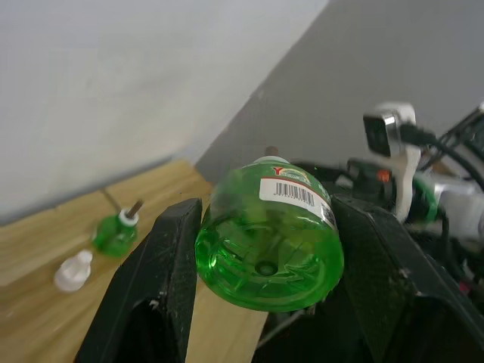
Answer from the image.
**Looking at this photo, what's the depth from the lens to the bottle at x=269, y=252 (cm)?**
Its depth is about 8.5 cm.

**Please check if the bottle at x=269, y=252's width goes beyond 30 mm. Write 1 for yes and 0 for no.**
1

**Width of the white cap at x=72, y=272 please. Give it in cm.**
Maybe 2.8 cm.

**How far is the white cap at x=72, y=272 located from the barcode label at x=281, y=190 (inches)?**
It's about 11.0 in.

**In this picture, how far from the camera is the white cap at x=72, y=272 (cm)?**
Maybe 28.5 cm.

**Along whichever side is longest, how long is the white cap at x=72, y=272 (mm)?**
It comes to about 45 mm.

